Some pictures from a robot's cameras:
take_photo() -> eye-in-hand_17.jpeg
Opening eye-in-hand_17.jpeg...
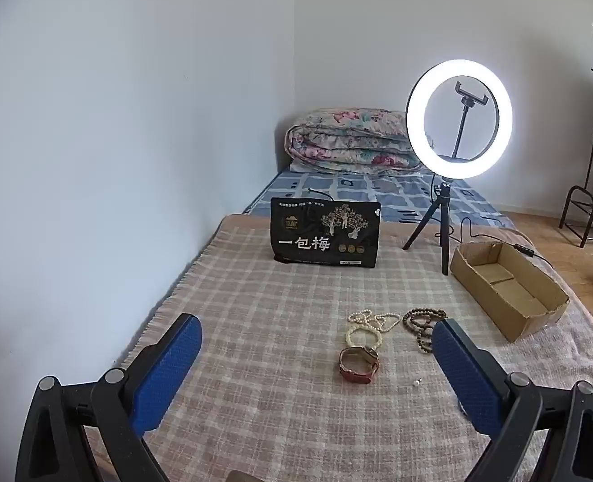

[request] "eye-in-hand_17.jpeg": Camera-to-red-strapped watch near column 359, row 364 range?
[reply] 37.7 centimetres.
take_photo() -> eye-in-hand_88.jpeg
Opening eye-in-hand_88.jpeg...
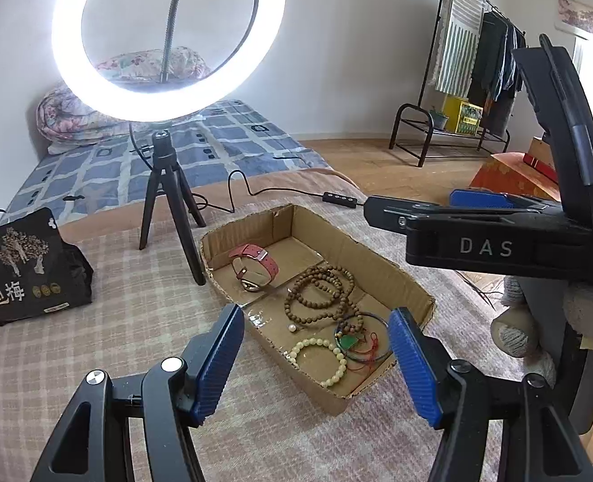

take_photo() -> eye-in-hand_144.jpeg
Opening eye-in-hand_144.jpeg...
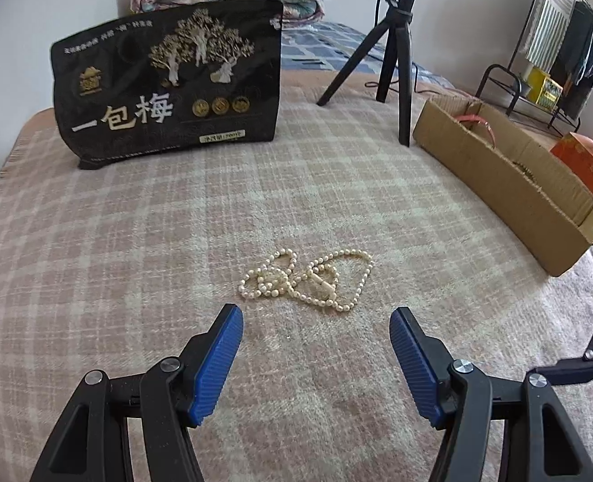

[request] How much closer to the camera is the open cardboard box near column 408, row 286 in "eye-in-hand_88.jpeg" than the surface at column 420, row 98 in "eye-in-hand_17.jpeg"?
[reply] 11.4 centimetres.
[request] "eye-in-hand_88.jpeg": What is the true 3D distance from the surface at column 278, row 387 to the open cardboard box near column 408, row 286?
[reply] 18.8 centimetres.
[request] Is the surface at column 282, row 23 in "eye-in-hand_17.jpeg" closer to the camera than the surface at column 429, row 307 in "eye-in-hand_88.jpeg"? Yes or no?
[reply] No.
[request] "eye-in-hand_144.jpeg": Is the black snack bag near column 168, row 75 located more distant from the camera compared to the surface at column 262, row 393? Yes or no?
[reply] Yes.
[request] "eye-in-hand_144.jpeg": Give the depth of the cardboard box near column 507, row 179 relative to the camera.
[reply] 21.5 centimetres.
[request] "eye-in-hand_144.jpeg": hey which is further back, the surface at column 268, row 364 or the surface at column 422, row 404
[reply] The surface at column 268, row 364.
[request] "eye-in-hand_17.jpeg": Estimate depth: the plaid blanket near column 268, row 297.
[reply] 52.4 centimetres.
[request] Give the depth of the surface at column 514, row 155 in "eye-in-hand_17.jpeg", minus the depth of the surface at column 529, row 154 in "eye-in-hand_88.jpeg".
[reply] 24.8 centimetres.
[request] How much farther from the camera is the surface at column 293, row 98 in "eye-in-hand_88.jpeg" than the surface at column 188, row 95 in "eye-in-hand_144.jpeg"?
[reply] 139.8 centimetres.
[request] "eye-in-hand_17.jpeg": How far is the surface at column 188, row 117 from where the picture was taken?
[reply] 55.9 centimetres.
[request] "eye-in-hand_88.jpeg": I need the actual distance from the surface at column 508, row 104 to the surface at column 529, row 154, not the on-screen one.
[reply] 75.6 centimetres.
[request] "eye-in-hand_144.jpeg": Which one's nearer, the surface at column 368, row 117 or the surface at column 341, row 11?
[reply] The surface at column 368, row 117.
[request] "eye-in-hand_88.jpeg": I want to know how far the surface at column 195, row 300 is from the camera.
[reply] 33.7 centimetres.
